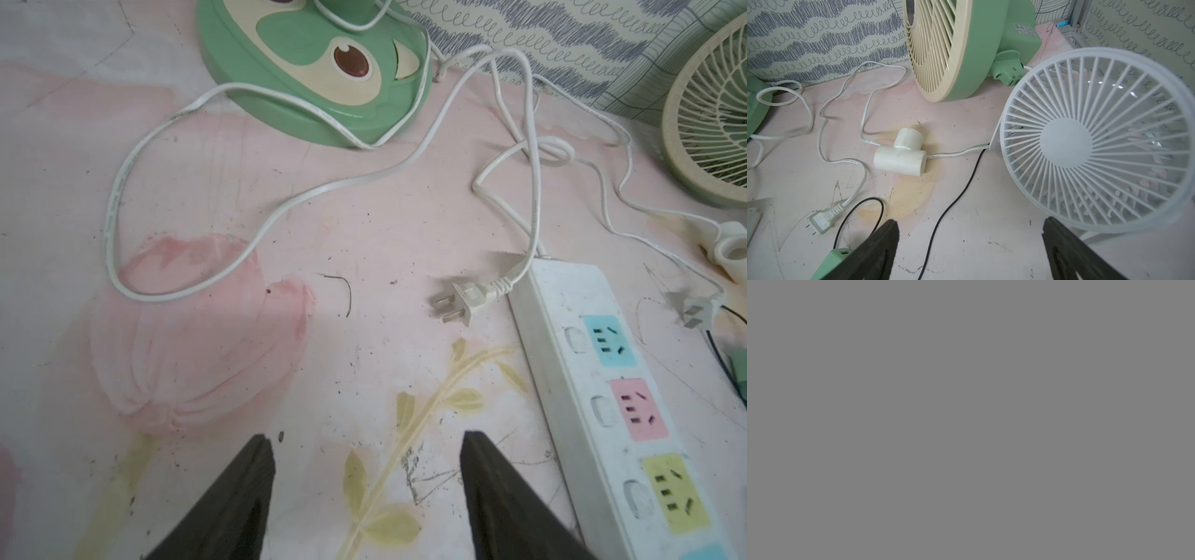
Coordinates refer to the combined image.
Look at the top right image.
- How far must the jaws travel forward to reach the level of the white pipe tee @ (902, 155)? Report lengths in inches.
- About 4.2in
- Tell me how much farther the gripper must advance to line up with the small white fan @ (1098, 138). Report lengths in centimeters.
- About 3.2cm
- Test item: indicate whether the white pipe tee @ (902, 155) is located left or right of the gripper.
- Left
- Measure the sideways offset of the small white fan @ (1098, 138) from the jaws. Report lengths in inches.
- Right by 3.4in
